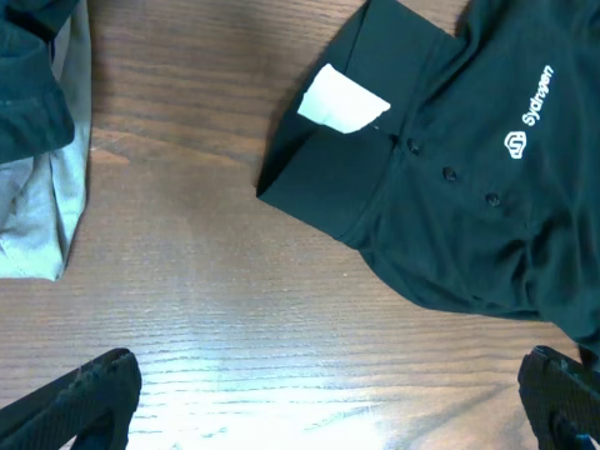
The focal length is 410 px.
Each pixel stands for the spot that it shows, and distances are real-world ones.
> how far the spot at (175, 216) from the spot at (580, 296)
12.6 in
> how far the spot at (478, 191) from the spot at (334, 76)
5.9 in
> how far the spot at (545, 171) from the spot at (569, 370)
12.3 in
> Give me the range from the camera to the spot at (545, 171).
13.1 in
> Range to the spot at (580, 296)?
12.2 in
